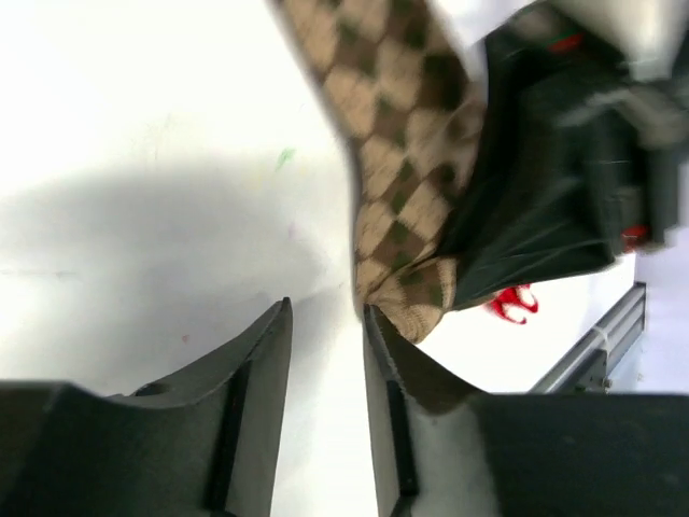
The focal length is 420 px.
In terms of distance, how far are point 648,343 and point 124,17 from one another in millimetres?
726

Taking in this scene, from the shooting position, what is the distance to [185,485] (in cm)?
5.0

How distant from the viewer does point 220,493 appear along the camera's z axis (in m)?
0.062

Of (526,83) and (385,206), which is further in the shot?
(385,206)

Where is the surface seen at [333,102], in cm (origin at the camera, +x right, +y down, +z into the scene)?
(-0.4, -6.4, 17.1)

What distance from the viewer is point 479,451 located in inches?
1.28

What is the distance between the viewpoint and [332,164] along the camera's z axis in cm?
18.8

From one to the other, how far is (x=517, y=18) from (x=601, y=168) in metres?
0.065

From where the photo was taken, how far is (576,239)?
178 millimetres

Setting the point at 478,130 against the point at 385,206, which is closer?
the point at 385,206

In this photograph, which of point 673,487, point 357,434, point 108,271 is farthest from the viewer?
point 108,271

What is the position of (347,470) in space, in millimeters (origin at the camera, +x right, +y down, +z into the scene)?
(2, 106, 213)

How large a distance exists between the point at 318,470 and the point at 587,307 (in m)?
0.361

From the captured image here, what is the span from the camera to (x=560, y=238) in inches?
7.06

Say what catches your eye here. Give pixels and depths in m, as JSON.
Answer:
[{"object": "tiny green fleck", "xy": [282, 158], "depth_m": 0.170}]

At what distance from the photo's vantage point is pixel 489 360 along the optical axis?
11.96 inches

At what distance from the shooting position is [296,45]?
0.169m

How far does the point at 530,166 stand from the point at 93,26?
148mm
